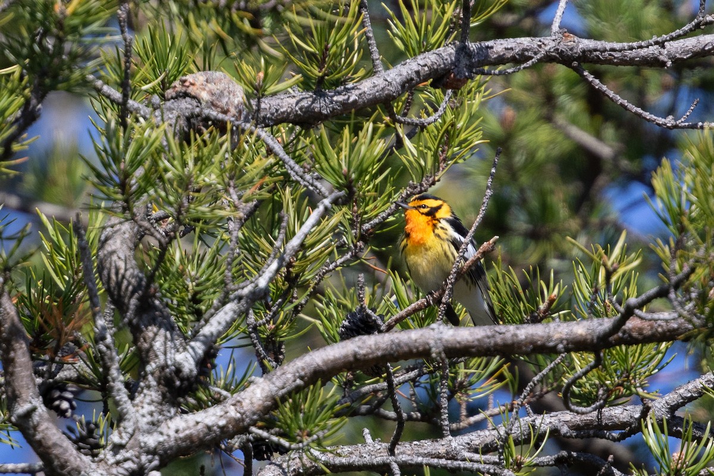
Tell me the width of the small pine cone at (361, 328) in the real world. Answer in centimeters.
The width across the small pine cone at (361, 328) works out to 3.5 cm.
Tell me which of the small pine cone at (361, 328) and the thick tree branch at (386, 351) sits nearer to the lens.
When the small pine cone at (361, 328) and the thick tree branch at (386, 351) are compared by distance to the camera, the closer is the thick tree branch.
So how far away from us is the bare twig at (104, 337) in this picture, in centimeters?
From the viewpoint of this photo, the bare twig at (104, 337) is 65.6 cm away.
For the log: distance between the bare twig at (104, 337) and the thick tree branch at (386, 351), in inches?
The bare twig at (104, 337) and the thick tree branch at (386, 351) are 7.1 in apart.
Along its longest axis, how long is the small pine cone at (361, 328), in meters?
The physical length of the small pine cone at (361, 328) comes to roughly 0.053 m.
